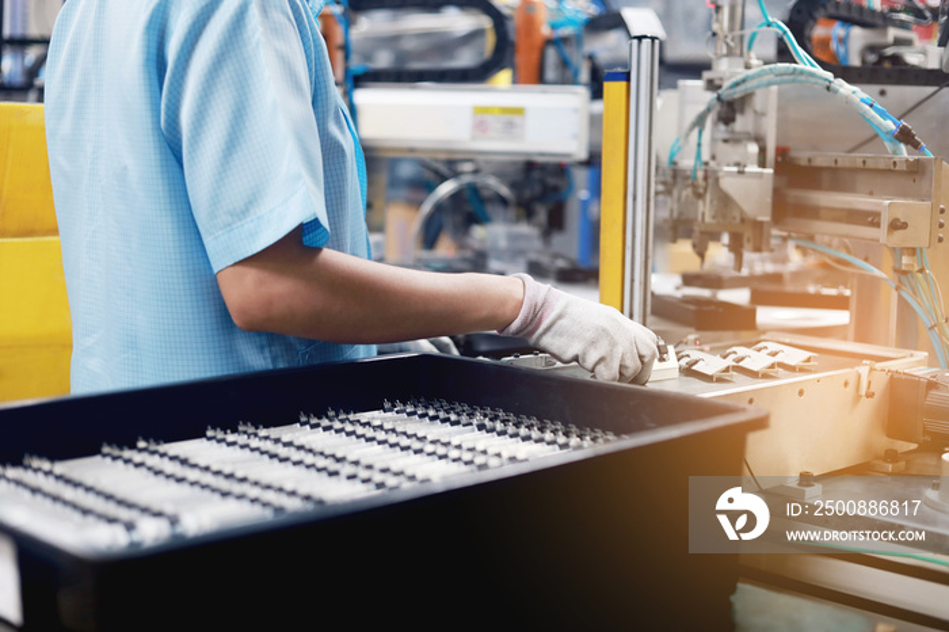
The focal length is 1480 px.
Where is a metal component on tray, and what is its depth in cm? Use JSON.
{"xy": [786, 354], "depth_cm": 151.4}
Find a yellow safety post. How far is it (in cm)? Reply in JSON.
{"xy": [613, 190], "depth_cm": 162.9}
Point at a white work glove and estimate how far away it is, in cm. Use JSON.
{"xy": [584, 334], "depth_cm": 134.3}
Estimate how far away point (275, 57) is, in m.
1.20
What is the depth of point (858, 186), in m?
1.69
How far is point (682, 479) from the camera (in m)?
1.05
